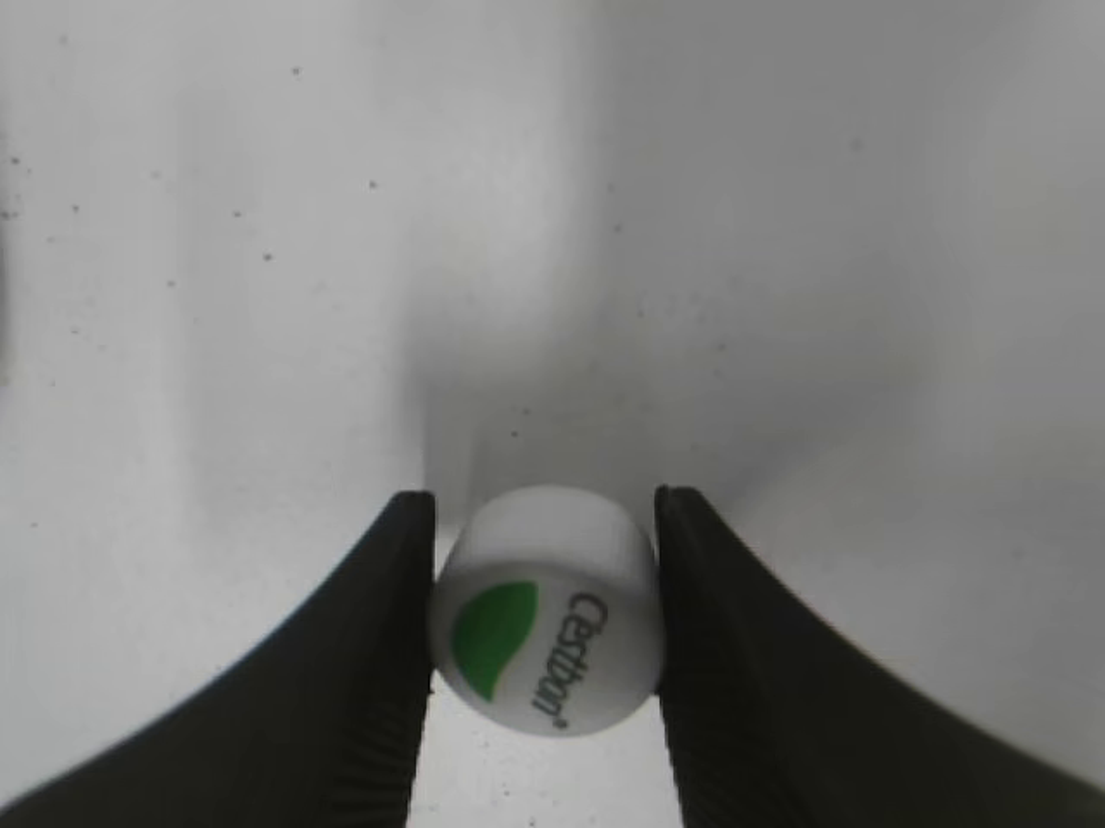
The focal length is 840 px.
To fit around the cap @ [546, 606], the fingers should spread 1.1 inches.
